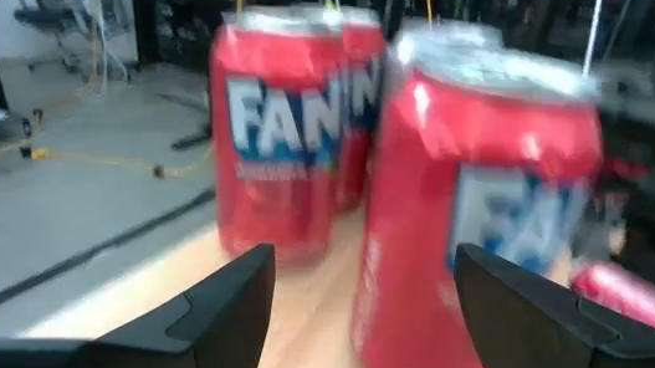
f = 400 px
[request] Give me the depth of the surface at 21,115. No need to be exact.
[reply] 273 cm
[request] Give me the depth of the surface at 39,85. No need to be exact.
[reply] 329 cm
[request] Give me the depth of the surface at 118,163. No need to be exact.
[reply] 235 cm
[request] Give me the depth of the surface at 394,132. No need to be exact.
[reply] 12 cm
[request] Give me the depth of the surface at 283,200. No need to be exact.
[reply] 19 cm
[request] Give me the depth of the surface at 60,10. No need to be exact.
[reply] 354 cm
